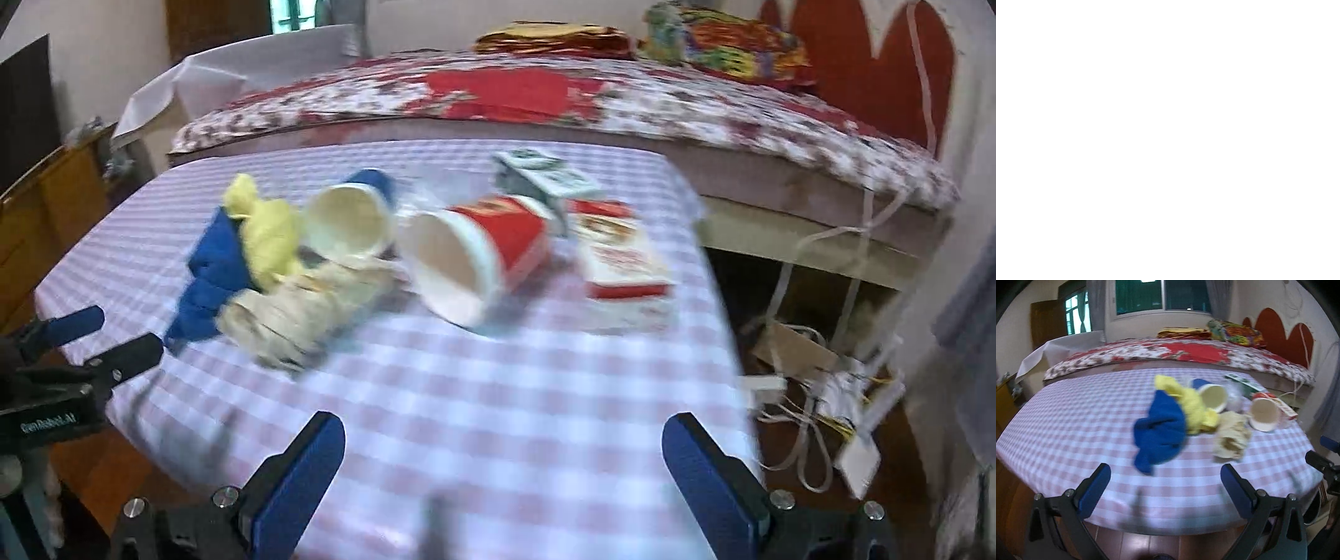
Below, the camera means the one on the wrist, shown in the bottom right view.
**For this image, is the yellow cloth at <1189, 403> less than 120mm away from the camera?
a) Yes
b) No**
b

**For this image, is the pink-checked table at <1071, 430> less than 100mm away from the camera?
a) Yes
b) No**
b

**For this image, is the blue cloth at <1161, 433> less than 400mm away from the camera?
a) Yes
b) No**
a

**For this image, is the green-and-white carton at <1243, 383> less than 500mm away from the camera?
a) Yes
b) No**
a

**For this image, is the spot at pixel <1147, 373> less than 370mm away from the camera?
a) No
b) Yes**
a

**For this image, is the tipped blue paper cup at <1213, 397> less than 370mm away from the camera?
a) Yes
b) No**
a

